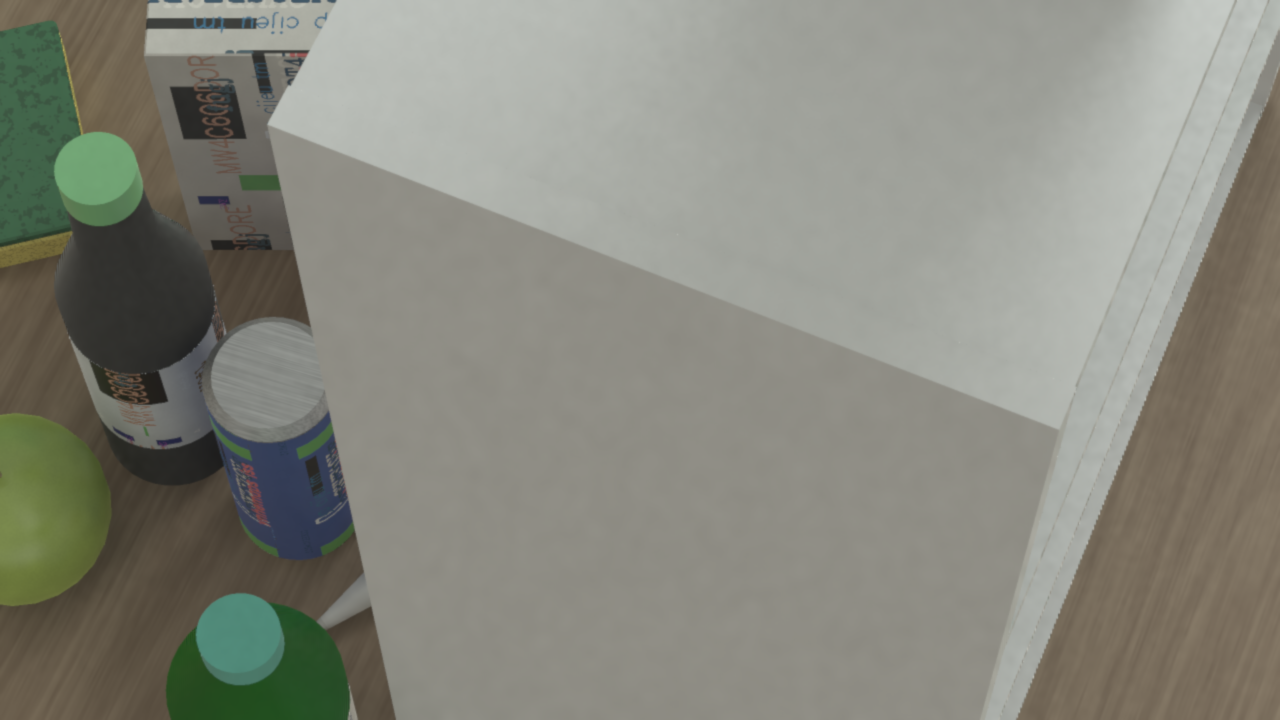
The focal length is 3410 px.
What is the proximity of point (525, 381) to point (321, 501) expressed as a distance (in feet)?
1.487

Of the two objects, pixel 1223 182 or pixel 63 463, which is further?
pixel 1223 182

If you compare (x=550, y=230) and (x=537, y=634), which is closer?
(x=550, y=230)

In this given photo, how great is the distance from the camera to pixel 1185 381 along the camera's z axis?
145.8cm

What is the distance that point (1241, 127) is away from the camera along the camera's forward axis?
1.495 meters

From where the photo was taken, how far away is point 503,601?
110.7cm

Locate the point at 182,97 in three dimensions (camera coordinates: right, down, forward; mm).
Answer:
(-183, -105, 1360)

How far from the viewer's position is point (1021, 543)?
88.9 centimetres

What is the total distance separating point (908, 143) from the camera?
852mm

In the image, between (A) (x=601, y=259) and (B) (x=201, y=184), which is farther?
(B) (x=201, y=184)

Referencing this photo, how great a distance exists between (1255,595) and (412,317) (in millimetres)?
595

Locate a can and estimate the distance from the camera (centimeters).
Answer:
[278, 438], 130.7 centimeters

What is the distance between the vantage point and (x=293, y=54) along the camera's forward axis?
133.0 cm

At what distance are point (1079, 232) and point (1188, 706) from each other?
0.594m

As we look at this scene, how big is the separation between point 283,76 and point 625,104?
0.509m

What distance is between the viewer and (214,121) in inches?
54.27

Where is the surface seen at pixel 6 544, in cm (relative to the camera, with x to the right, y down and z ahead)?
(-25.3, 7.4, 136.1)

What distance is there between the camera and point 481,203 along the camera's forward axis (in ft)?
2.773
